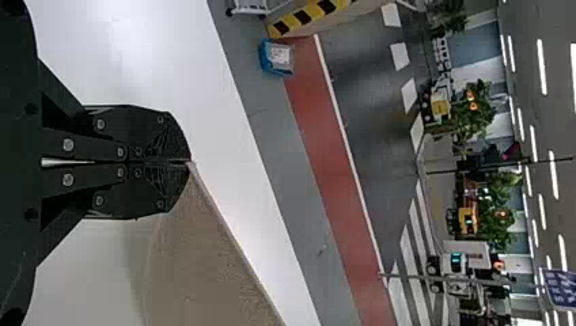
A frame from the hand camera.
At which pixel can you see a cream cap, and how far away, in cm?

There isn't a cream cap in this view.

I want to know how far the spot at [401, 242] is from the camera. Answer in a sentence.

Relative to the camera, the spot at [401, 242] sits at a depth of 455 cm.

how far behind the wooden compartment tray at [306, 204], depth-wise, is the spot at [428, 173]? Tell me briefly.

This photo doesn't show any wooden compartment tray.

need distance the blue bin at [265, 56] to the spot at [442, 63]
Answer in a sentence.

Measured point to point, the blue bin at [265, 56] and the spot at [442, 63] are 1443 cm apart.

Estimate the camera's range to the spot at [374, 34]. Answer in a sentence.

From the lens, the spot at [374, 34] is about 506 cm away.

